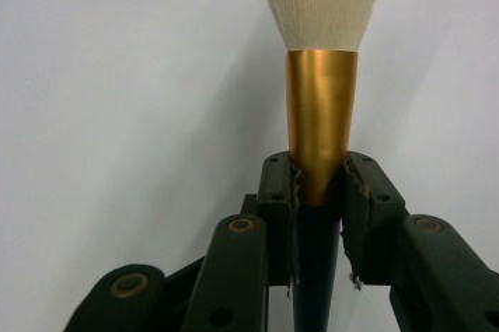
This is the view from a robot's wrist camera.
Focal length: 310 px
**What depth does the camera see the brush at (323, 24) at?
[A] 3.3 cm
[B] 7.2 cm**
B

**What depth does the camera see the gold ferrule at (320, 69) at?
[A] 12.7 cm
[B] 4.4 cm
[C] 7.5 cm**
C

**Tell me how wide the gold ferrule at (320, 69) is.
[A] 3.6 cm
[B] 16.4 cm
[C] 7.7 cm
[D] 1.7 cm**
D

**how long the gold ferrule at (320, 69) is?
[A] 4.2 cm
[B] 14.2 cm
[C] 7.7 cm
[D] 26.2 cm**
A

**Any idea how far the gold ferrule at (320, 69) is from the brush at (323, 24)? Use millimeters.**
10 mm.

